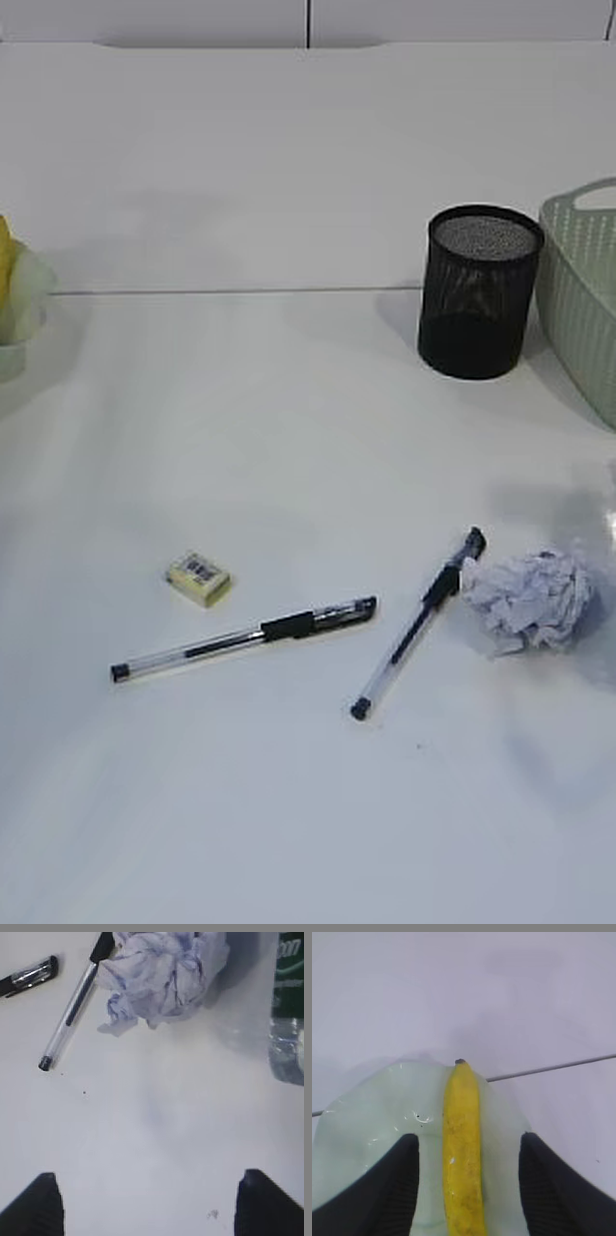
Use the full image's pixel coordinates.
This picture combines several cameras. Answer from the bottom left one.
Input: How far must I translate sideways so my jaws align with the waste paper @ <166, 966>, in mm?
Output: Right 13 mm.
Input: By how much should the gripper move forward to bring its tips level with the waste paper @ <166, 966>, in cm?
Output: ~12.2 cm.
